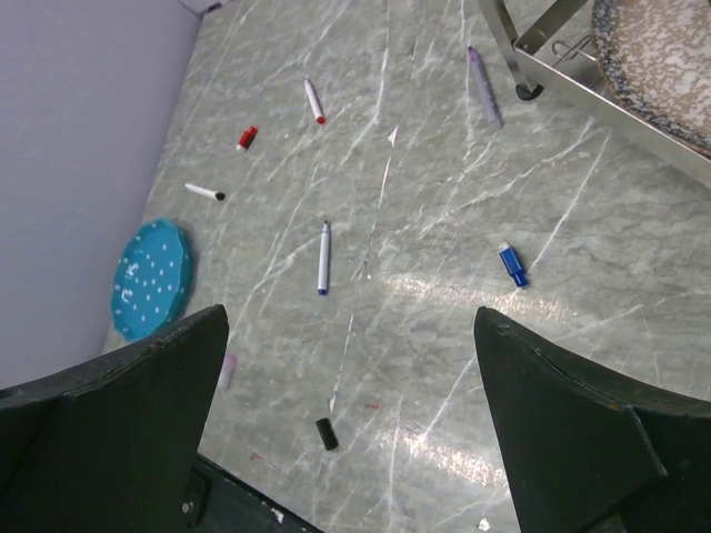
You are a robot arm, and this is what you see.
How far into the scene is the point at (337, 511), counting from the camera (centimetres)? Return JSON.
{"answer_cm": 41.9}
In this photo, does the point at (38, 182) lie less than 30 cm from the point the shot was taken from? Return JSON.
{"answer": false}
Range to the point at (262, 465) (centimetres)? Return JSON.
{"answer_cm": 48.5}
